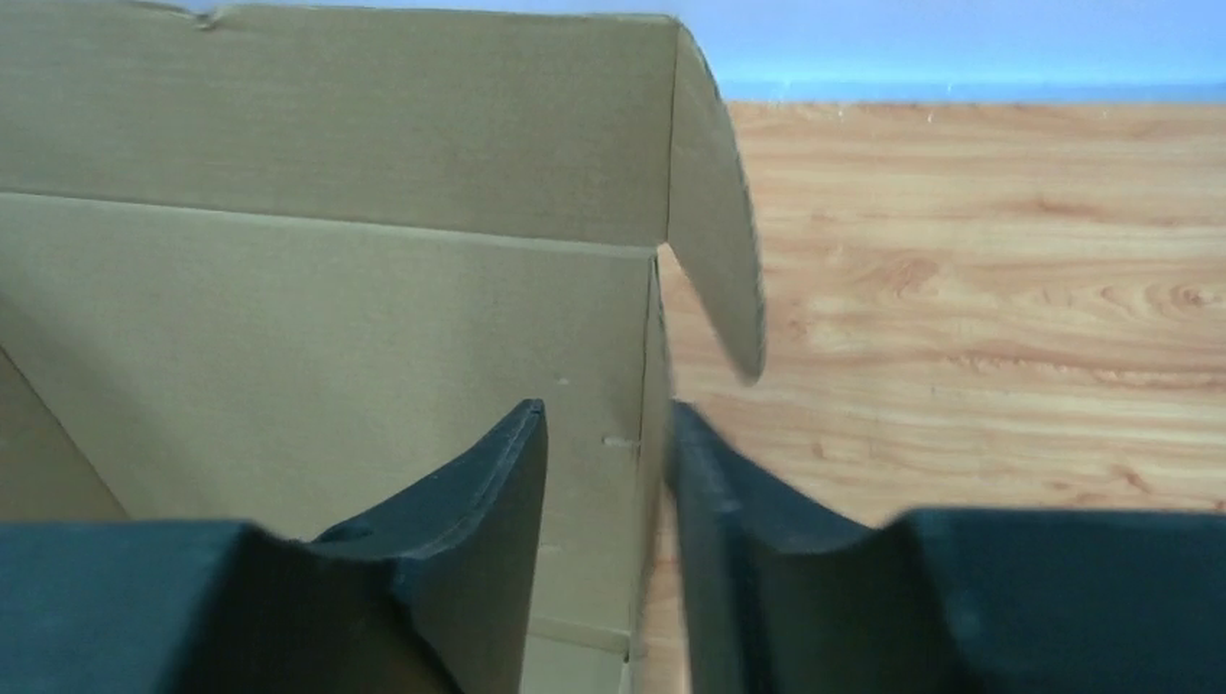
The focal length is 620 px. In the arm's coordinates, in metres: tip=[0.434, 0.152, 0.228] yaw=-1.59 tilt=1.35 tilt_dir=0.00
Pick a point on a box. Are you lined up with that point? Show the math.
Box: at (346, 203)
Spot straight below the gripper: (611, 486)
Offset right in the image ≈ -0.057 m
Offset up in the image ≈ 0.051 m
Image right, in the arm's axes = (cos(yaw), sin(yaw)) = (cos(-1.59), sin(-1.59)) = (-0.019, -1.000)
Image up, in the arm's axes = (-sin(yaw), cos(yaw)) = (1.000, -0.019)
Move = offset right × image right + offset up × image up = -0.057 × (-0.019, -1.000) + 0.051 × (1.000, -0.019) = (0.052, 0.056) m
Target = tip + move = (0.434, 0.152) + (0.052, 0.056) = (0.486, 0.208) m
Length of the move = √(0.052² + 0.056²) = 0.076 m
Lined up (within 0.02 m)? 0.076 ≥ 0.02, so no
